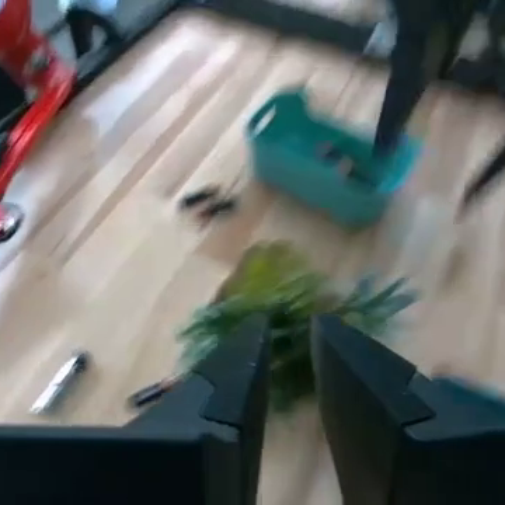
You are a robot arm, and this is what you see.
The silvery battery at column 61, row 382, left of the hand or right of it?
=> Left!
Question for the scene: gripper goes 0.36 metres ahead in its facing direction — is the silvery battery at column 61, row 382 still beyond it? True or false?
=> false
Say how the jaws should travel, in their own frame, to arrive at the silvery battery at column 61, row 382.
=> 0.155 metres left, 0.148 metres down and 0.188 metres forward
